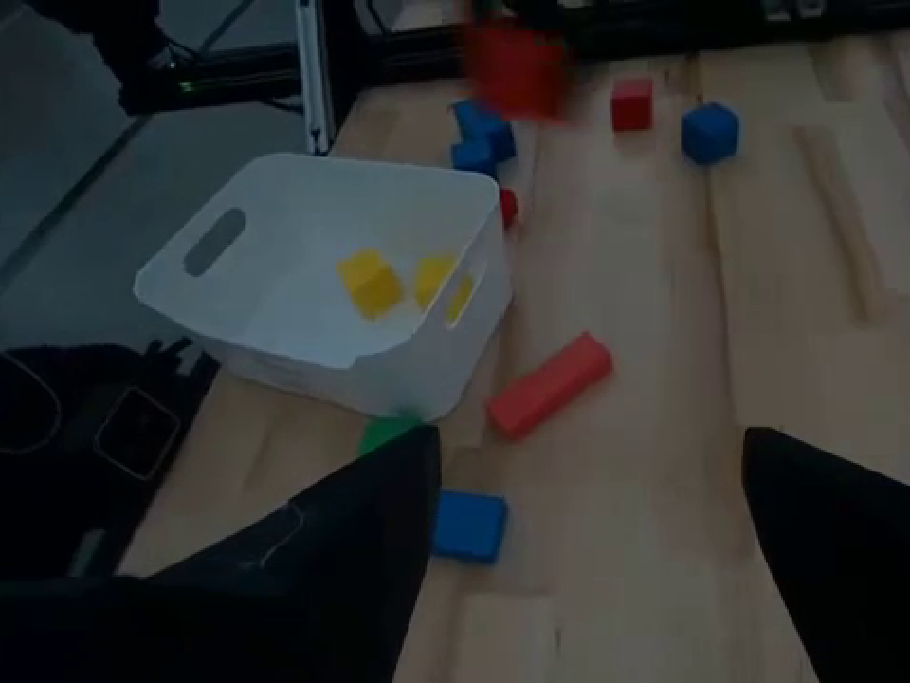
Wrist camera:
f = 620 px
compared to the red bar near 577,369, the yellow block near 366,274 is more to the left in this shot.
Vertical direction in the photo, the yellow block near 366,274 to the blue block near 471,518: down.
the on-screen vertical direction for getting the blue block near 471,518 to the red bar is up
